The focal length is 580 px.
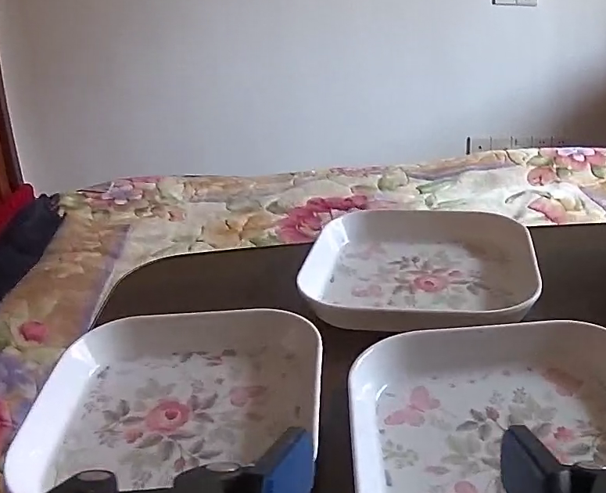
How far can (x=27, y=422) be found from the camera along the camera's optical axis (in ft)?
0.843

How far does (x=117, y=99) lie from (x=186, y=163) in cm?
36.3

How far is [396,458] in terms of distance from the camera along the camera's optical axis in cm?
22.9

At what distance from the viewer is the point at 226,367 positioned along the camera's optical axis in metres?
0.314

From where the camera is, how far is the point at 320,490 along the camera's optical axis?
0.227 meters

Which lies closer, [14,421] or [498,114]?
[14,421]

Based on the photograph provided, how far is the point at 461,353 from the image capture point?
0.277m

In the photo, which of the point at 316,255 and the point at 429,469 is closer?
the point at 429,469

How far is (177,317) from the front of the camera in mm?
332

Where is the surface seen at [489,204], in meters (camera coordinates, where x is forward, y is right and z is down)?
(1.167, 0.383, -0.091)

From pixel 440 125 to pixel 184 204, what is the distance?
1.171 meters

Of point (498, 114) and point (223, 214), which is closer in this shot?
point (223, 214)

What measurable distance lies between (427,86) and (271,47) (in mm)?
577

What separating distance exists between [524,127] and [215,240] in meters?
1.459

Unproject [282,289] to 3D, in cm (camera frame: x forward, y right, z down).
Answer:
(39.3, -1.4, 2.9)

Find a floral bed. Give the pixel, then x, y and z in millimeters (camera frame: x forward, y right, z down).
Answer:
[250, 201], at (1291, -117, -99)

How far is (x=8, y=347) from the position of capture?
0.724 metres

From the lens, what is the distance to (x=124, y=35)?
1957 millimetres
